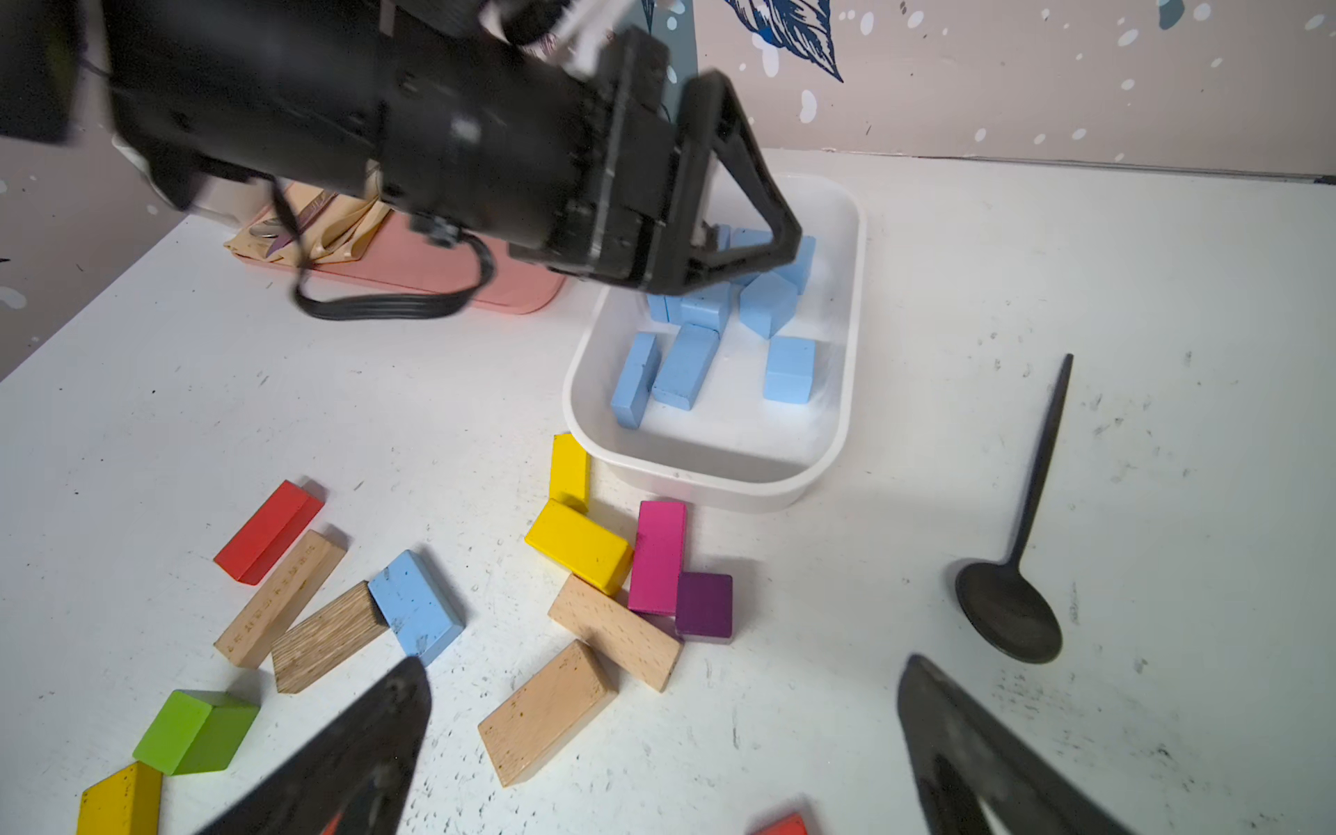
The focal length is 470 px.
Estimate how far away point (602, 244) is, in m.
0.143
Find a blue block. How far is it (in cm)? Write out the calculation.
Pixel: (419, 607)
Edge pixels: (389, 564), (442, 651)
Apparent size = sqrt((442 - 389)^2 + (651 - 564)^2) = 102 px
True size ≈ 6.3 cm
Distance from the camera = focal length * true size / apparent size = 470 * 6.3 / 102 = 29.0 cm
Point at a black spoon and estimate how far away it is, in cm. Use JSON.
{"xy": [1007, 614], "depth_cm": 23.8}
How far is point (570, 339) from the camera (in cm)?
38.6
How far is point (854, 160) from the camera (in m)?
0.456
